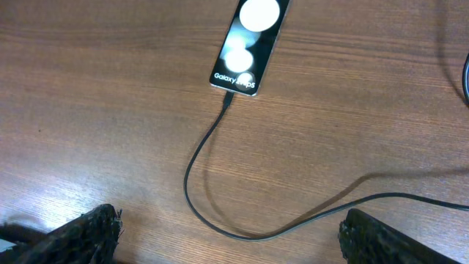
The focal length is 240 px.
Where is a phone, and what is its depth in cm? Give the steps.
Location: (246, 50)
Endpoints: (226, 33), (272, 50)
Apparent size = √((272 - 226)² + (50 - 33)²) = 49 px
Actual size ≈ 7.2 cm
Depth = focal length · actual size / apparent size = 240 · 7.2 / 49 = 35.3 cm
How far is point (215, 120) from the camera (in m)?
0.327
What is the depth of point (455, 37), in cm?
27.9
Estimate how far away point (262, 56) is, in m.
0.324
